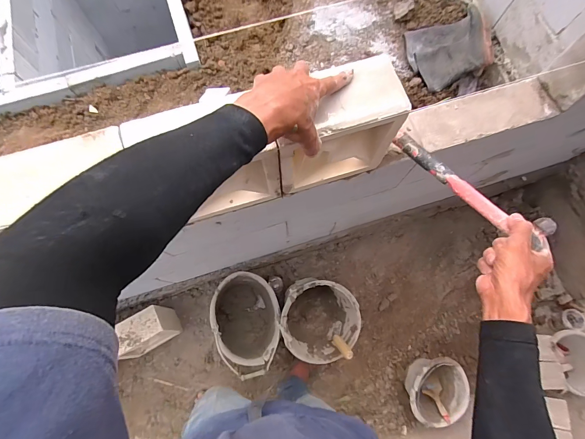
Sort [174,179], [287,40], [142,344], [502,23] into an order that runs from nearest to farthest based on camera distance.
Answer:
[174,179] < [142,344] < [502,23] < [287,40]

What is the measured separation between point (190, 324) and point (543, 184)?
151.8 centimetres

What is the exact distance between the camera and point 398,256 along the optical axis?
1.337 meters

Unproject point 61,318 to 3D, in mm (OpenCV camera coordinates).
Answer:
(-122, 52, 167)

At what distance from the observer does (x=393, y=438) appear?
1298mm

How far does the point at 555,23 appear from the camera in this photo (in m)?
1.050

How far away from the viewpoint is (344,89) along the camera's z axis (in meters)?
0.455

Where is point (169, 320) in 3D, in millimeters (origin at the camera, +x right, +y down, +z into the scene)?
(-474, 387, 1218)

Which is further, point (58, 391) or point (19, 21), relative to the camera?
point (19, 21)

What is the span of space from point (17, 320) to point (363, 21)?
64.29 inches

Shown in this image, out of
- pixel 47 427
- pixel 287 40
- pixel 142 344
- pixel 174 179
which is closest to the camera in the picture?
pixel 47 427

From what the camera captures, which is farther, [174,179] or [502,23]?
[502,23]

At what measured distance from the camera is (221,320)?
117.0 cm

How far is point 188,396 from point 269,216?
79.6cm

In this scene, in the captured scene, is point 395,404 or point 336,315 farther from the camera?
point 395,404

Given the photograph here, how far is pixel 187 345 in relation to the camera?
4.068 ft

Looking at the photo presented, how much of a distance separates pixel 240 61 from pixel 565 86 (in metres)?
1.364

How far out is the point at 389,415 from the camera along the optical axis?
1.327 m

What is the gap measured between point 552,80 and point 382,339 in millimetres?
1070

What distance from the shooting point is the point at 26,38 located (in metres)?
1.615

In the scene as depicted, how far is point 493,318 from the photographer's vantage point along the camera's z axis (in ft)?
1.394

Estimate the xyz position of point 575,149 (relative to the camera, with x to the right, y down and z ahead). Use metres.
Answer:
(0.898, -0.223, 1.004)

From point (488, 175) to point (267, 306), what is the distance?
0.911 metres
